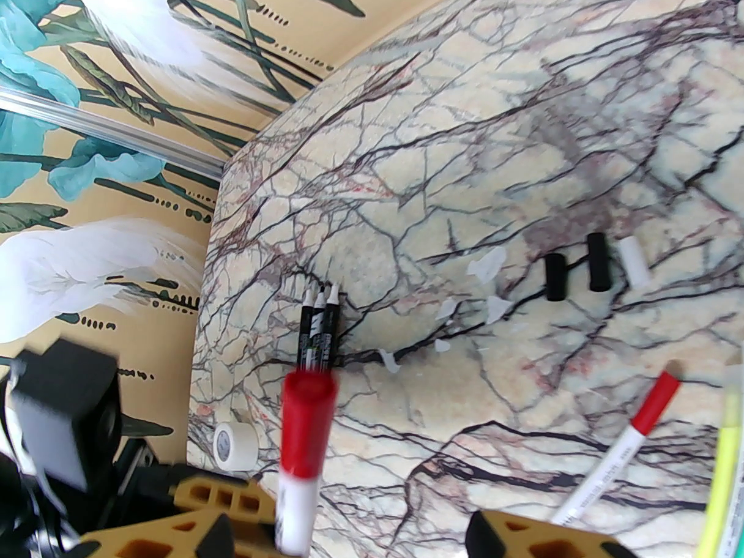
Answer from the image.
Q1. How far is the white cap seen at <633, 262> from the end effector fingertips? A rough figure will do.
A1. The fingertips are 22 cm from the white cap seen at <633, 262>.

